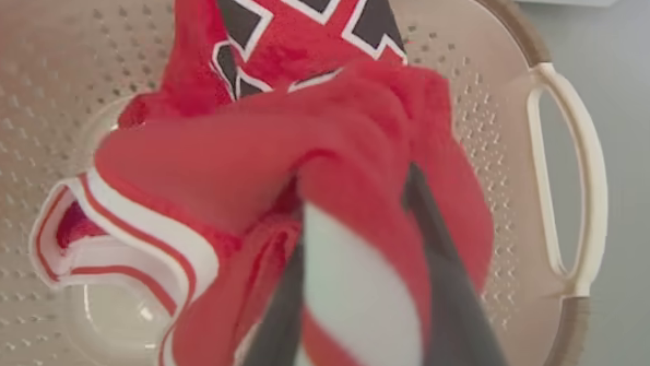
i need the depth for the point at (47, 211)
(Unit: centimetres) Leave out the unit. 32.5
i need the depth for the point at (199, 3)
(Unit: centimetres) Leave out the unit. 20.0
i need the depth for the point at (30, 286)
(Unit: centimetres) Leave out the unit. 31.7
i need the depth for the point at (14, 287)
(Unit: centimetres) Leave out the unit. 30.5
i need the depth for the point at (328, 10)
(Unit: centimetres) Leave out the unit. 18.1
